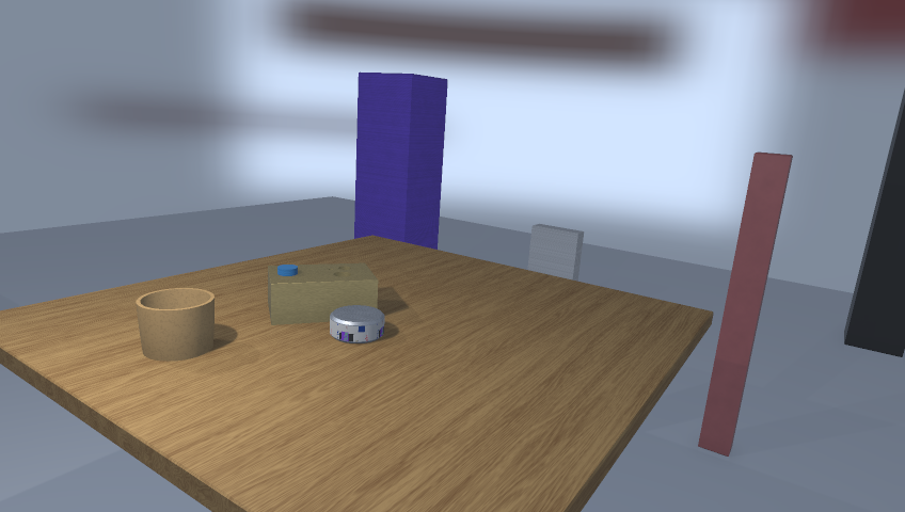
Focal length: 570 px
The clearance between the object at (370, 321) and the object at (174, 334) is 16.5 centimetres.
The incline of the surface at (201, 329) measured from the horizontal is 87°.
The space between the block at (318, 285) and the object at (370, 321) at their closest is 1.9 centimetres.
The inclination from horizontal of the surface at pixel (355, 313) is 0°.
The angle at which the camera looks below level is 14°.
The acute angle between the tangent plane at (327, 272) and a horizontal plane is 0°.
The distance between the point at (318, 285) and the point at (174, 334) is 23.3 centimetres.
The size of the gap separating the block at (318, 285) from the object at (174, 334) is 9.6 centimetres.
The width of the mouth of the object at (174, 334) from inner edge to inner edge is 8.8 centimetres.
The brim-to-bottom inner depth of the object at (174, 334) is 6.7 centimetres.
